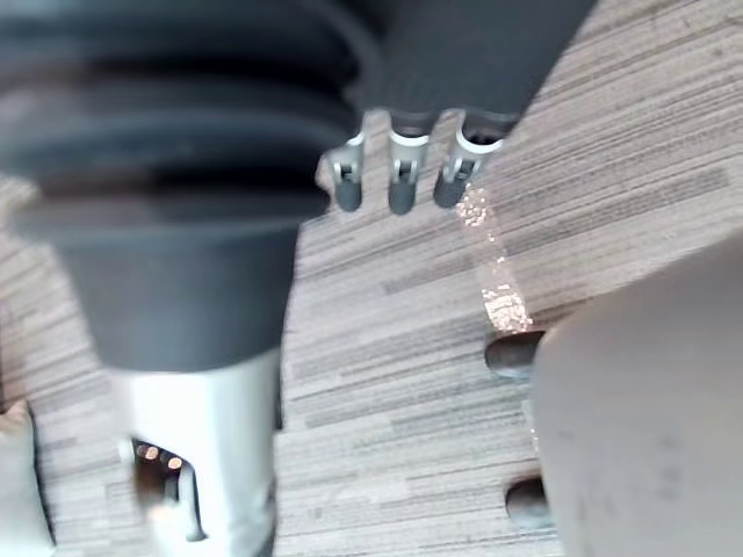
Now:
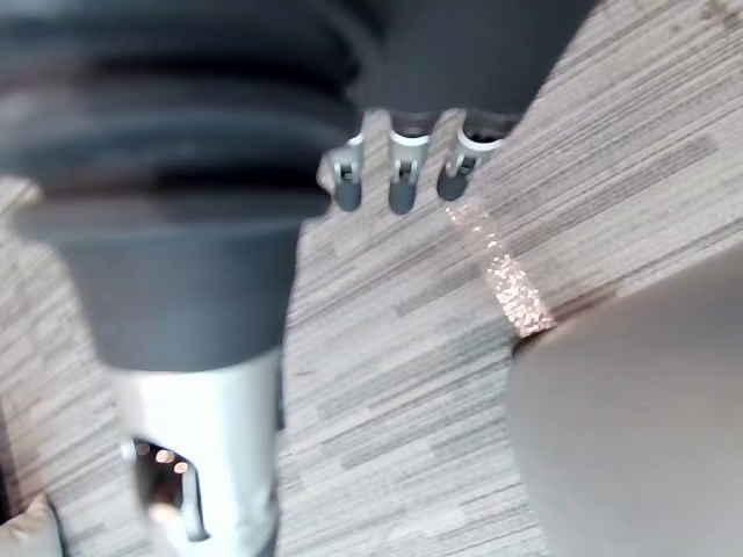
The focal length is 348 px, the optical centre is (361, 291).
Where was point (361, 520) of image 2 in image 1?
[314, 476]
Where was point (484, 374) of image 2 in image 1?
[455, 363]
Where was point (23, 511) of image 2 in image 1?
[4, 412]
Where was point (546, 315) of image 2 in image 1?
[525, 317]
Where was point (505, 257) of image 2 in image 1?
[499, 254]
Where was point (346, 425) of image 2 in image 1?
[316, 387]
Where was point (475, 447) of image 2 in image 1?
[432, 429]
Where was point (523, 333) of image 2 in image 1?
[499, 332]
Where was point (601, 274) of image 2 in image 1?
[586, 288]
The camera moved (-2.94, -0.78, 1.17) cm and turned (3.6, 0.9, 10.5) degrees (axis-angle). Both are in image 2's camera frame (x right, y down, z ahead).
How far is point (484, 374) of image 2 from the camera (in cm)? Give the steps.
Match in image 1: (455, 363)
Lens distortion: small
With the camera's turn undone = (455, 363) rotated by (-3.6, -0.9, -10.5) degrees = (464, 367)
Parallax in x = 464 - 484 = -20 px
Pixels from centre = 464 - 361 = 103 px
Depth = (focal length * move right - pixels from centre * move ahead) / parallax = (348 * (-2.94) - 103 * 1.17) / (-20) = (-1023.12 - 120.51) / (-20) = -1143.63 / (-20) = 57.2 cm
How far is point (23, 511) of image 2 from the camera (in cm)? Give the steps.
Match in image 1: (4, 412)
Lens distortion: too large to triangulate
Estimated depth ≈ 88.2 cm
